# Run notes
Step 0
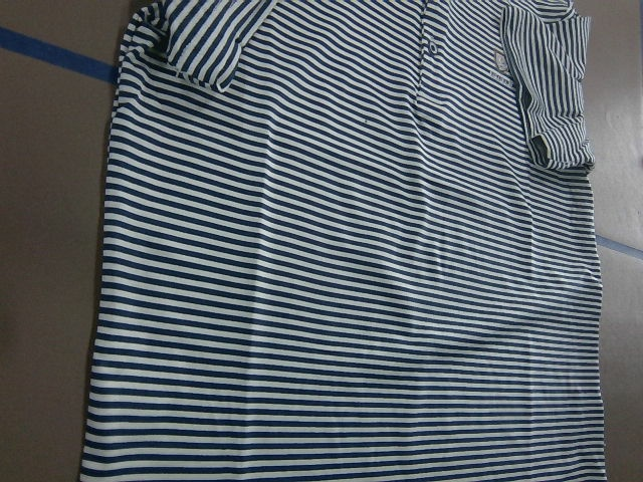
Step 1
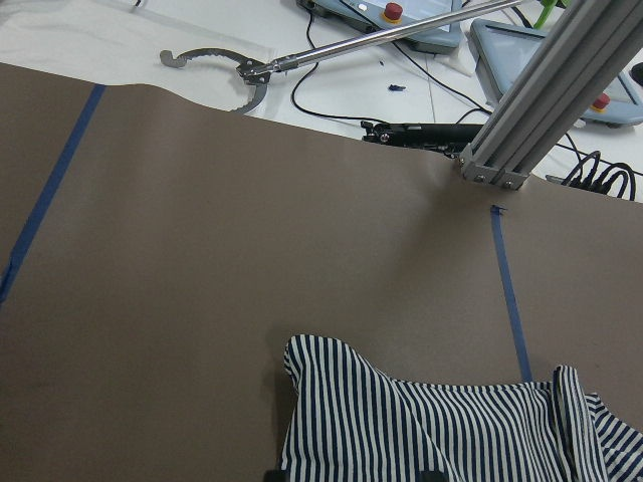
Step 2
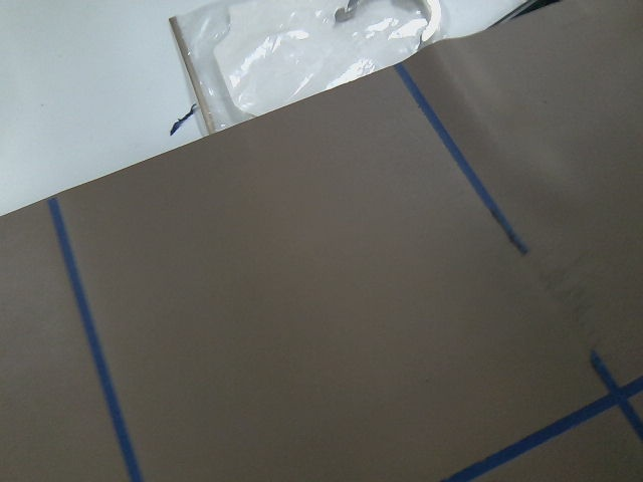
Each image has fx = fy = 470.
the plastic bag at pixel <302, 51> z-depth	67.4cm.
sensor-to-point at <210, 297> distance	44.0cm.
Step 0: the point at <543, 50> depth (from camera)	46.5cm.
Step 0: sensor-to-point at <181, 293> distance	25.2cm.
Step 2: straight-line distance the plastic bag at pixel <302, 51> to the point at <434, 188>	33.0cm.
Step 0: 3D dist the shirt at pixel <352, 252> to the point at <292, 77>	12.2cm.
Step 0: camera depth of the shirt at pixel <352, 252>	31.8cm.
